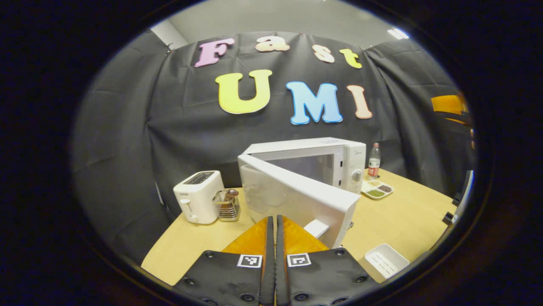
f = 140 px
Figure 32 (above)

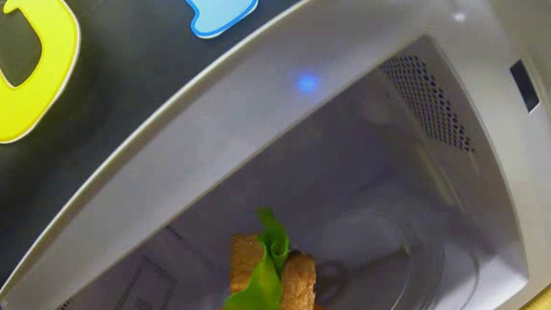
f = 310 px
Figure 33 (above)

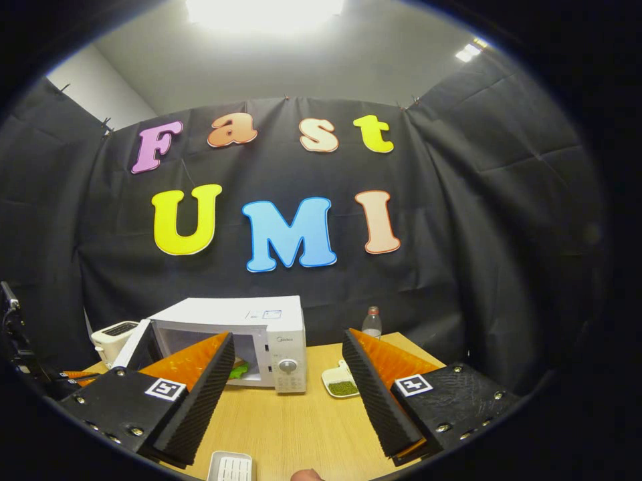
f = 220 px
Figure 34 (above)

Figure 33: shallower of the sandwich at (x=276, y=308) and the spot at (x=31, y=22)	the sandwich at (x=276, y=308)
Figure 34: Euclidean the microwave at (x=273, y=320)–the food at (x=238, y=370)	21.9 cm
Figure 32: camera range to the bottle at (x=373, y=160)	60.2 cm
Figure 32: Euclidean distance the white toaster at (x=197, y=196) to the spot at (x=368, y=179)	83.1 cm
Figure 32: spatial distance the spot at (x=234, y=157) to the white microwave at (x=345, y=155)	58.8 cm
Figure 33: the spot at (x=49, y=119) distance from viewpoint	38.1 cm
